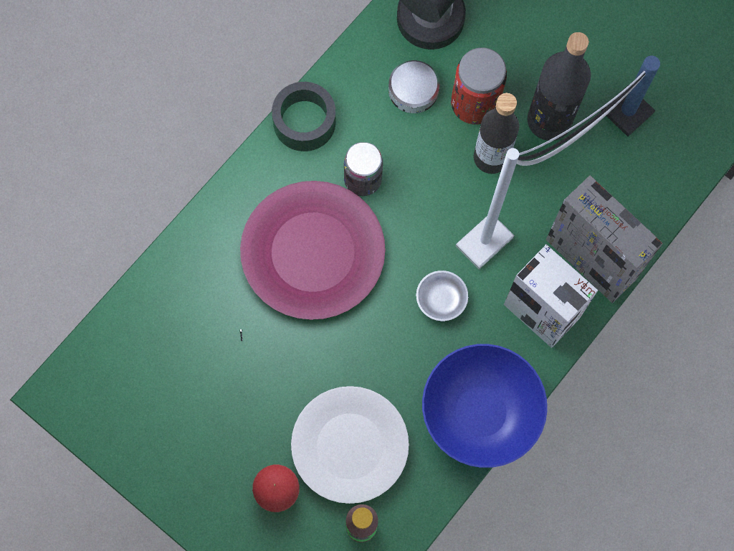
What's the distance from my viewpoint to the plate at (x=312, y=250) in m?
About 2.27 metres
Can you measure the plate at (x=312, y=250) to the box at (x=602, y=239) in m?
About 0.48 metres
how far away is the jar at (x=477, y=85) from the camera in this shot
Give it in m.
About 2.20 metres
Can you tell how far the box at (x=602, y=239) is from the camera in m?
About 2.08 metres
